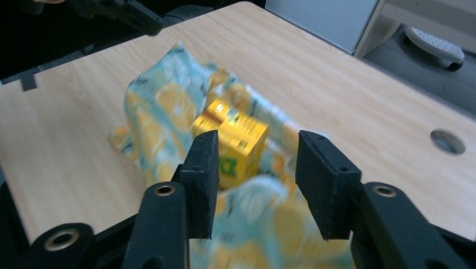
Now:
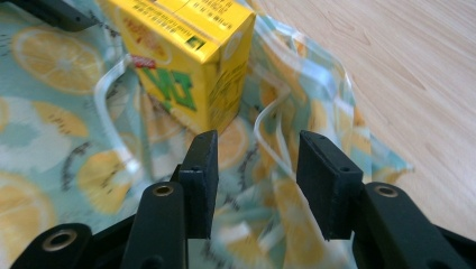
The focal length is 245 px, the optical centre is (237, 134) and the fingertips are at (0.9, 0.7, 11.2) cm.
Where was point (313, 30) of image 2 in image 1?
[300, 117]
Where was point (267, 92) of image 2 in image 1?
[277, 162]
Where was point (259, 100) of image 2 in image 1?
[271, 168]
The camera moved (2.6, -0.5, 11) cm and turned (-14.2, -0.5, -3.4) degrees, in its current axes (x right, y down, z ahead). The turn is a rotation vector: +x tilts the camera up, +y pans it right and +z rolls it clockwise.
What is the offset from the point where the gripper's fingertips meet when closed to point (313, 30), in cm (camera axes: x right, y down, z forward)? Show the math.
Same point in image 1: (300, 117)
Lens distortion: small
Corrected for the turn = (300, 117) rotated by (14.2, 0.5, 3.4) degrees = (308, 58)
Disparity in y = 58 - 30 = 28 px
Pixels from centre = 58 - 134 = -76 px
Depth = (focal length × move down - pixels from centre × move ahead) / disparity = (245 × (-0.5) - (-76) × 11) / 28 = (-122.5 - (-836)) / 28 = 713.5 / 28 = 25.5 cm
Right of the camera = (x - centre x) × depth / focal length = (313 - 237) × 25.5 / 245 = 7.9 cm
Down from the camera = (y - centre y) × depth / focal length = (30 - 134) × 25.5 / 245 = -10.8 cm
From the fingertips = (right, down, depth) - fingertips = (7.9, -10.8, 25.5) - (0.9, 0.7, 11.2) = (7.0, -11.5, 14.3) cm
Is that point where the fingertips would close? no
